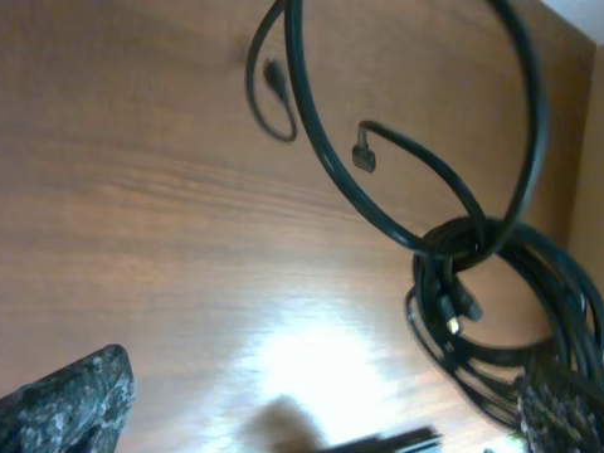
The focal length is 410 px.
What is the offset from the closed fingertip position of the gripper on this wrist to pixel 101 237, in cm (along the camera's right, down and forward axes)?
(-18.7, -2.4, 28.8)

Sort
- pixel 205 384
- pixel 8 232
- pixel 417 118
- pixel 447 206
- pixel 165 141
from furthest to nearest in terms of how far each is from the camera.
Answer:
pixel 447 206, pixel 417 118, pixel 205 384, pixel 165 141, pixel 8 232

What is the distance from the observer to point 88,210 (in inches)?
14.80

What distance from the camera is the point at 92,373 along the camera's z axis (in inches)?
3.25

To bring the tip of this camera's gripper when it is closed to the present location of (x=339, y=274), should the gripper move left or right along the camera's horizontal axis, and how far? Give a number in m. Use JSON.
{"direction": "right", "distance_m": 0.041}

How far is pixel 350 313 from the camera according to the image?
537mm

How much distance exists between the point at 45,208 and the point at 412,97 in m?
0.444

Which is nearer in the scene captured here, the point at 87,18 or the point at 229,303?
the point at 87,18

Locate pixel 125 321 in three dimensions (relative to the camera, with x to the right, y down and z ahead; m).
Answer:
(-0.166, 0.090, 0.400)

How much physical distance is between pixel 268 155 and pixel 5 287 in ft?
0.865

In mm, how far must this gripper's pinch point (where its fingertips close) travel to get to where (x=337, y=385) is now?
480

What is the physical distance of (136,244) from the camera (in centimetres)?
39.8

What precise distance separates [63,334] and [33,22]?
0.261 m

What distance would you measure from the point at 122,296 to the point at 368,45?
401 mm

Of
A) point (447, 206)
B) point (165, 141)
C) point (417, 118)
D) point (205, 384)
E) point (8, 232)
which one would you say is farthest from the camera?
point (447, 206)

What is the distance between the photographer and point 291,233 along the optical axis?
479 millimetres

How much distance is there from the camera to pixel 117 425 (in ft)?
0.302

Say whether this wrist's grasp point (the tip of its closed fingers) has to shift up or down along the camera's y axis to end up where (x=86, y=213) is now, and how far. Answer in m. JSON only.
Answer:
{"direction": "up", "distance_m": 0.046}

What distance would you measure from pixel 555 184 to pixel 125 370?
86.5 centimetres

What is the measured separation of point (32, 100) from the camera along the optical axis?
34.8cm

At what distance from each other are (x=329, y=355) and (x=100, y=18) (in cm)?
43.6

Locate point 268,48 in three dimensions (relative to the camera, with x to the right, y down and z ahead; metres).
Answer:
(-0.035, -0.191, 0.442)

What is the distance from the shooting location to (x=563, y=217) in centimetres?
78.9

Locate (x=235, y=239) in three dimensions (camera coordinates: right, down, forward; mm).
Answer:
(-70, 14, 447)

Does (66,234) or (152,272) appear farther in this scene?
(152,272)

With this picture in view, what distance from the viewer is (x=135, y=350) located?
0.408 metres

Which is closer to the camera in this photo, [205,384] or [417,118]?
[205,384]
